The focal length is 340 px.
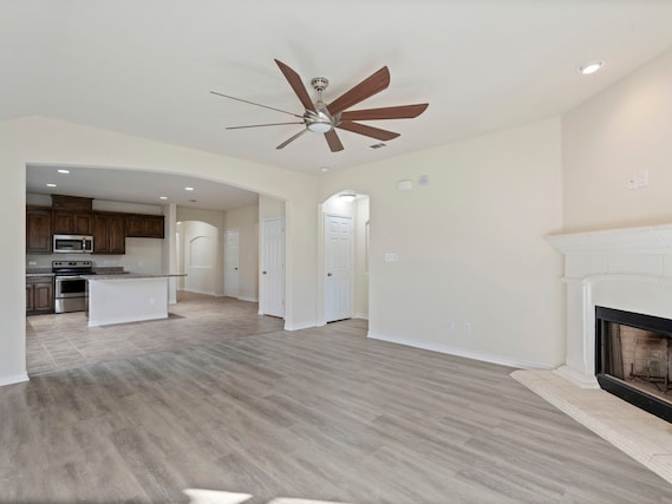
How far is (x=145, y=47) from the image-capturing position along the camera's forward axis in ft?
7.76

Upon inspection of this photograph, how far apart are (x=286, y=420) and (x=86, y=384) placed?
90.3 inches

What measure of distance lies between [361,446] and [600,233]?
2697 millimetres

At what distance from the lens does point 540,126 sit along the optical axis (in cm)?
380

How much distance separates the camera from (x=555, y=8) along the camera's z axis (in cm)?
206

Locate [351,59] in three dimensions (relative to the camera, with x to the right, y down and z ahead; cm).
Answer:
(11, -144, 253)

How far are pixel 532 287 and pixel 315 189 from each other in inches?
156

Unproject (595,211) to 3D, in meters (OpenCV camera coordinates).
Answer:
(2.50, -0.39, 3.27)

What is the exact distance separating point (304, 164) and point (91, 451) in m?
4.42

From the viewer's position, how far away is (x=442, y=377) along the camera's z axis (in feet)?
12.1

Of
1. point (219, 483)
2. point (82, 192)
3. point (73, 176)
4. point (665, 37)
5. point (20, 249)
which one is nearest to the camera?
point (219, 483)

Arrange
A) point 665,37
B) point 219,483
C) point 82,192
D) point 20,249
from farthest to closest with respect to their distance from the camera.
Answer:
point 82,192 → point 20,249 → point 665,37 → point 219,483

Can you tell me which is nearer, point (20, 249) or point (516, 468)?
point (516, 468)

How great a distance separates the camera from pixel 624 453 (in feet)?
7.37

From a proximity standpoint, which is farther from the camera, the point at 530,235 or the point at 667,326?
the point at 530,235

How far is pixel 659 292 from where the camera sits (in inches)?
105

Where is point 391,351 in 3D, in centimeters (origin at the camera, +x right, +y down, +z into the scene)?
(77, 138, 471)

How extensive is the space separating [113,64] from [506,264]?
4346 mm

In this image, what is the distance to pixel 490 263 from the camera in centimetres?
420

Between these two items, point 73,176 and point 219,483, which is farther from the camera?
point 73,176

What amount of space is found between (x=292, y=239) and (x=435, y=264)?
2.57 m

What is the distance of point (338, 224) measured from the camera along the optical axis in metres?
6.80

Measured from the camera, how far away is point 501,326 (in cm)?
411
